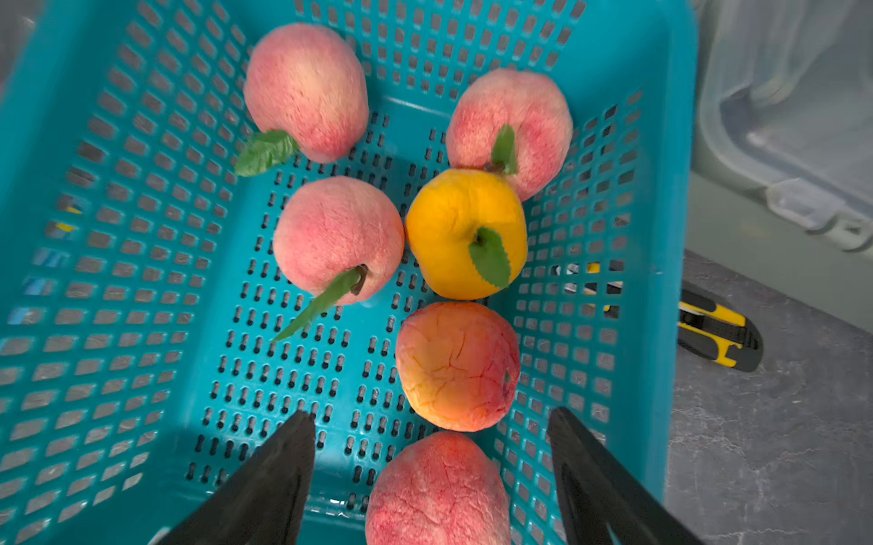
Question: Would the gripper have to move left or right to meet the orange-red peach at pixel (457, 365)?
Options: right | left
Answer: right

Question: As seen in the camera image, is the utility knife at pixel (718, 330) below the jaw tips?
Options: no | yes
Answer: no

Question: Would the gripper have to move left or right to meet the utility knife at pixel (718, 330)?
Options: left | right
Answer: right

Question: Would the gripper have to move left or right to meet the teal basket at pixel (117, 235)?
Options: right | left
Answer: left

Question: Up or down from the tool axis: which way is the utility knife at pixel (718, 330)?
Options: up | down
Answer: down

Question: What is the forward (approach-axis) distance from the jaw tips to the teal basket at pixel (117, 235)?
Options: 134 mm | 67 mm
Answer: 67 mm

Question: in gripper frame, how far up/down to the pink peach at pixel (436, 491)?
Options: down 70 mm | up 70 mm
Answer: down 70 mm

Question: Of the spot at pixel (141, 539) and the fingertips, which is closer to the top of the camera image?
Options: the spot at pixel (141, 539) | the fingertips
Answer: the fingertips

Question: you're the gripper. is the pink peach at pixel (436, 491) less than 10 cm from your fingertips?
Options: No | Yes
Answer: Yes

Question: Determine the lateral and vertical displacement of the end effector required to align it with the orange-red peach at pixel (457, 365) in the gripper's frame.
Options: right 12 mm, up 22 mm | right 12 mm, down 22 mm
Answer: right 12 mm, down 22 mm

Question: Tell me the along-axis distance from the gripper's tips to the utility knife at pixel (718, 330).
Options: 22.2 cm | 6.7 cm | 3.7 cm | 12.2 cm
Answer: 12.2 cm

